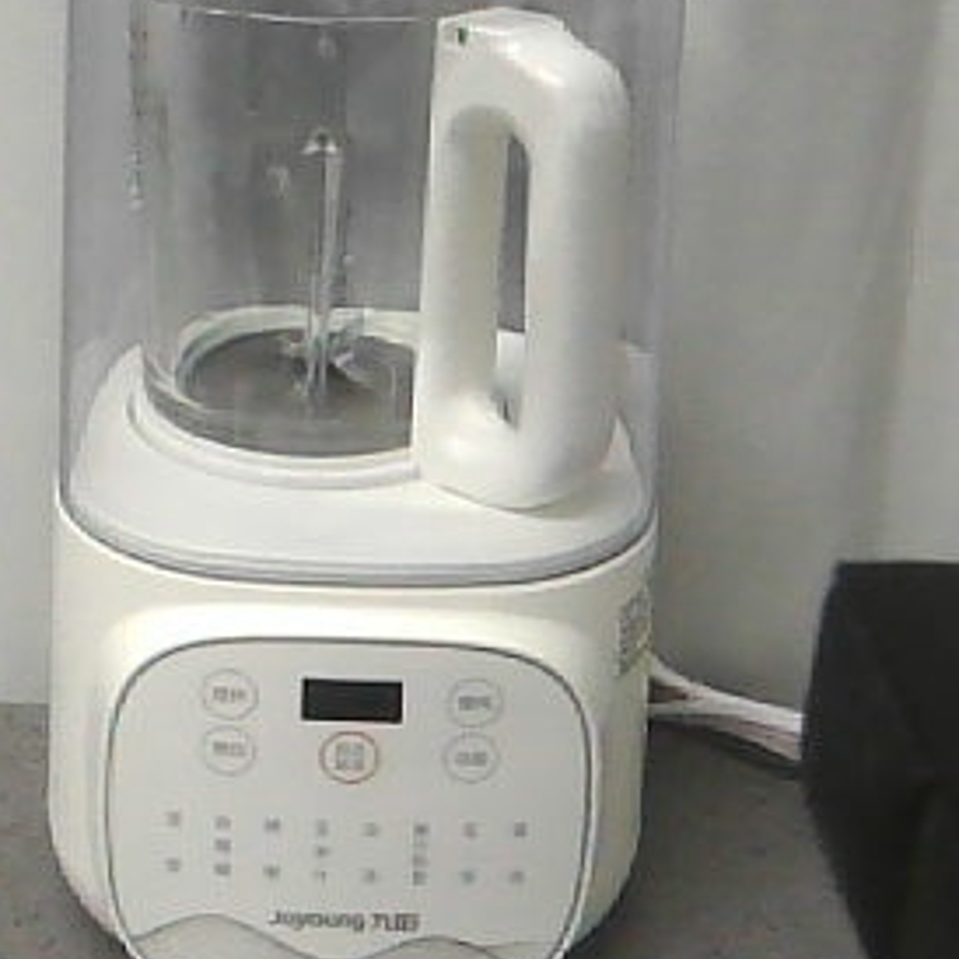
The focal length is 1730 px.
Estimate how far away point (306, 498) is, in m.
0.534
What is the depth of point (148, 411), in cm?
58.6
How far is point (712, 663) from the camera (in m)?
0.723
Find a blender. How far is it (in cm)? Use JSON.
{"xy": [358, 495], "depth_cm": 53.8}
